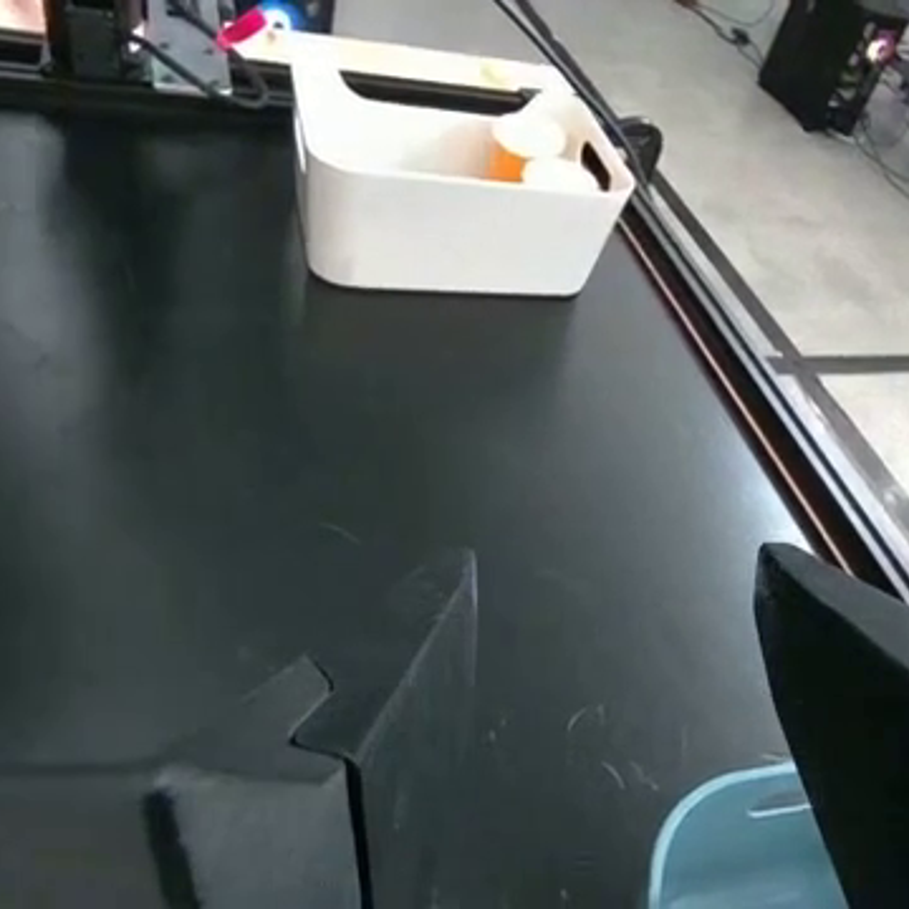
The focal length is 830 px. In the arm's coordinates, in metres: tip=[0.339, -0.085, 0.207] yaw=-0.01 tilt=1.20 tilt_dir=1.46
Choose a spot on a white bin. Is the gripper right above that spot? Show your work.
White bin: at (448, 188)
Going straight down, the gripper lands: below the picture
Offset right in the picture ≈ -0.039 m
Offset up in the picture ≈ 0.358 m
Picture right, in the arm's axes = (cos(yaw), sin(yaw)) = (cos(-0.01), sin(-0.01)) = (1.000, -0.010)
Picture up, in the arm's axes = (-sin(yaw), cos(yaw)) = (0.010, 1.000)
Move = offset right * picture right + offset up * picture up = -0.039 * (1.000, -0.010) + 0.358 * (0.010, 1.000) = (-0.035, 0.358) m
New position = tip + move = (0.339, -0.085) + (-0.035, 0.358) = (0.304, 0.273) m
Length of the move = sqrt((-0.035)^2 + 0.358^2) = 0.360 m
Lined up (within 0.02 m)? 0.360 >= 0.02, so no
